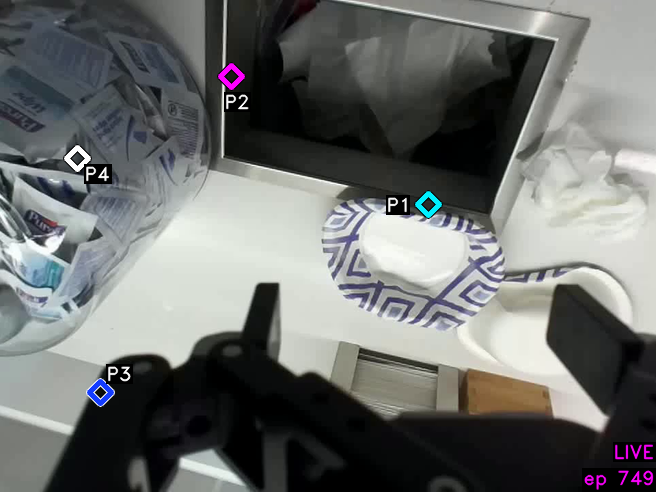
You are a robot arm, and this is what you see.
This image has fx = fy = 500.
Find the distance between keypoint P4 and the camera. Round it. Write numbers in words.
Thirty-one centimetres
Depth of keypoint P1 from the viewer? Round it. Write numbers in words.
Forty-seven centimetres
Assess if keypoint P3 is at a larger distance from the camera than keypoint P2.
No
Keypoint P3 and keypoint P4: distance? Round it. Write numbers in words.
Twenty-five centimetres
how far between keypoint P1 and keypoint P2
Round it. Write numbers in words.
Twenty-one centimetres
